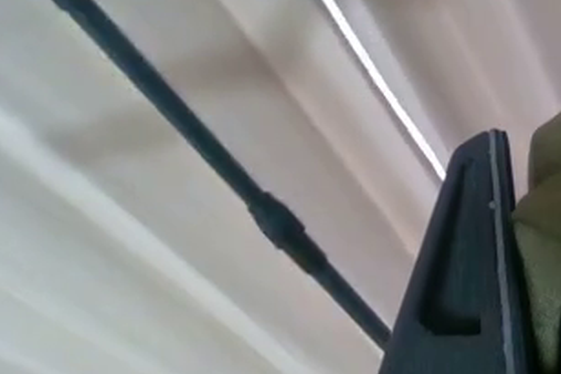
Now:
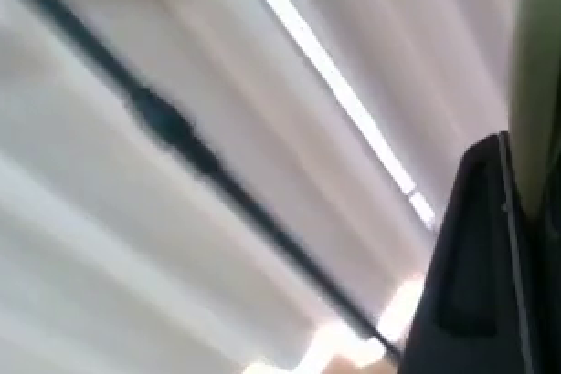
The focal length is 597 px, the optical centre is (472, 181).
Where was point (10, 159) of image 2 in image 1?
[144, 216]
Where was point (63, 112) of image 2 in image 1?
[191, 180]
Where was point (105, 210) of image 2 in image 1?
[218, 263]
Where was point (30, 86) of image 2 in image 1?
[166, 158]
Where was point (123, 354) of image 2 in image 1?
out of view
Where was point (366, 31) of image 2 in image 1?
[465, 116]
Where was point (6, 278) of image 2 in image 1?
[132, 313]
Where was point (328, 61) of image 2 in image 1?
[427, 141]
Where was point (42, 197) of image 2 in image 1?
[168, 249]
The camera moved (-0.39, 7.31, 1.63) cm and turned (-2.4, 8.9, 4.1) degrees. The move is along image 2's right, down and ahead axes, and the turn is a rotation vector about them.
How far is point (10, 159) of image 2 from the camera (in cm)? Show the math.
Match in image 1: (144, 216)
Lens distortion: too large to triangulate
Depth by eye ~ 66.2 cm
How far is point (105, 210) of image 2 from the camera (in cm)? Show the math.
Match in image 1: (218, 263)
Lens distortion: small
Without the rotation = (218, 263) rotated by (2.4, -8.9, -4.1) degrees = (108, 266)
Parallax in y = 266 - 210 = 56 px
Pixels from centre = 266 - 181 = 85 px
Depth = (focal length * move down - pixels from centre * move ahead) / parallax = (597 * 7.31 - 85 * 1.63) / 56 = (4364.07 - 138.55) / 56 = 4225.52 / 56 = 75.5 cm
